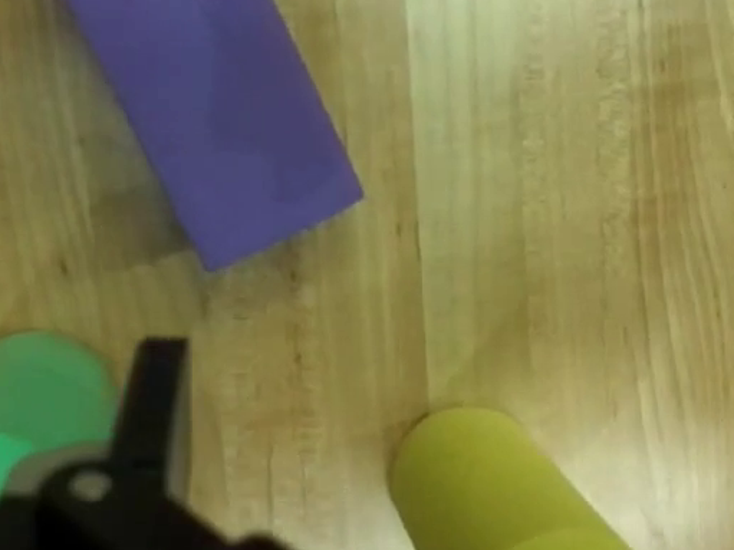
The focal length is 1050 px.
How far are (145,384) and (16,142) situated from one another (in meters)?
0.132

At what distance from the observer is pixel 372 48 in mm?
254

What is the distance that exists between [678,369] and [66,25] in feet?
0.577

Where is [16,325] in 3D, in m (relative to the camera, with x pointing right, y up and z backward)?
(-0.087, -0.012, -0.254)

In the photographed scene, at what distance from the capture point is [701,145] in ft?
0.881

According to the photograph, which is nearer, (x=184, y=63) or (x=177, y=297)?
(x=184, y=63)

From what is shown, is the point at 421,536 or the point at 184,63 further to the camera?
the point at 421,536

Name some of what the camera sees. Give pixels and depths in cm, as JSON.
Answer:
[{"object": "purple arch block", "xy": [200, 68], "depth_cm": 21.0}, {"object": "yellow cylinder", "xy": [500, 511], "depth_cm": 21.2}, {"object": "green cylinder", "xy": [28, 397], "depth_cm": 20.4}]

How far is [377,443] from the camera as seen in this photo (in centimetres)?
27.2

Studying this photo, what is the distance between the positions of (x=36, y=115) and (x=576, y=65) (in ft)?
0.431

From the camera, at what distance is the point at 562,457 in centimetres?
28.0

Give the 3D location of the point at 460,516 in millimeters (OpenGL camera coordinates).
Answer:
(19, -50, -222)

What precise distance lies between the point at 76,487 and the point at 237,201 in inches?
4.41

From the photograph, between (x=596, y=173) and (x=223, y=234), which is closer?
(x=223, y=234)

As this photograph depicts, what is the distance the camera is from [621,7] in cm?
26.0

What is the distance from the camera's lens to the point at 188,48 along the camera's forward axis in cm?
20.9

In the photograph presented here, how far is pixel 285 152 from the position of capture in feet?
0.706

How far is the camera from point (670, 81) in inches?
10.42
